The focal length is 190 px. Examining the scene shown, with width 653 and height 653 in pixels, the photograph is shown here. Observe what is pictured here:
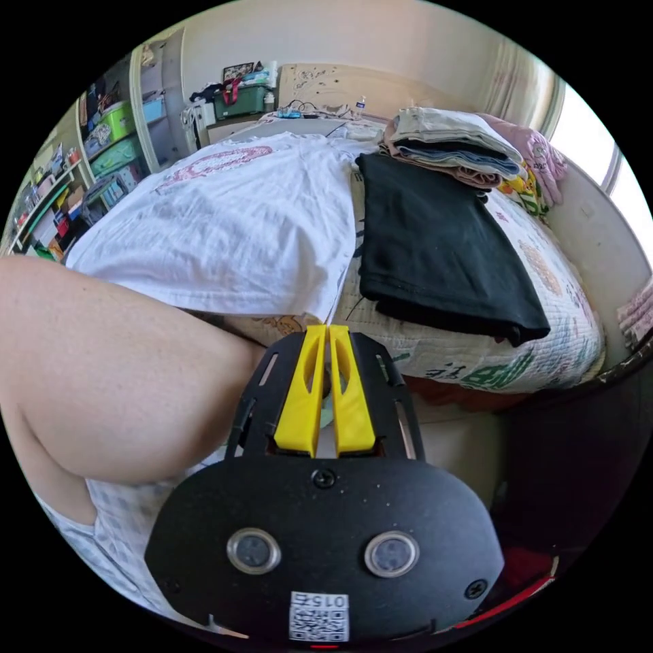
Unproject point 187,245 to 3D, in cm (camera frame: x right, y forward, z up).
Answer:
(-23.2, 25.0, 14.5)

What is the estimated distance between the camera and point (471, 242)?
300mm

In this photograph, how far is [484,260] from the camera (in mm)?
287

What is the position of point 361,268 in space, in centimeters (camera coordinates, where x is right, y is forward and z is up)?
(4.6, 25.5, 9.1)

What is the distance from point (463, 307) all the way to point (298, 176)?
0.432 m

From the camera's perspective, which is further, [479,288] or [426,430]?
[426,430]

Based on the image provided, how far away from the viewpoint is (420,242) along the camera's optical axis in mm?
267

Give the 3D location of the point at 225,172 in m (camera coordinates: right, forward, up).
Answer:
(-0.287, 0.382, 0.452)

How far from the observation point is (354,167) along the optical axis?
410mm

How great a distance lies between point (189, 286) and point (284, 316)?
16.3 cm

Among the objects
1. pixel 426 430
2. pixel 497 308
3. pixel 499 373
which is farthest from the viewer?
pixel 426 430

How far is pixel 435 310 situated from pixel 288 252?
22.3 centimetres

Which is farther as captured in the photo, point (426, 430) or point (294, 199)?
point (426, 430)

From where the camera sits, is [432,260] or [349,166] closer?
[432,260]

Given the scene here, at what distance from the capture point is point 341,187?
1.122 ft

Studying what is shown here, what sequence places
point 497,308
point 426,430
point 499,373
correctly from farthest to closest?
point 426,430 > point 499,373 > point 497,308

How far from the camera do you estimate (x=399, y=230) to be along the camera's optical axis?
0.275 meters

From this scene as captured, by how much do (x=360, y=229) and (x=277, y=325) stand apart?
21.0 cm

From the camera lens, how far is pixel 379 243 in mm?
264

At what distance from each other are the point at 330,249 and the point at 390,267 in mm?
89

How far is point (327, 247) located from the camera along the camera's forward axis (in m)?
0.264

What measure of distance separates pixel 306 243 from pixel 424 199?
29.2cm

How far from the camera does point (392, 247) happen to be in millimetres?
261
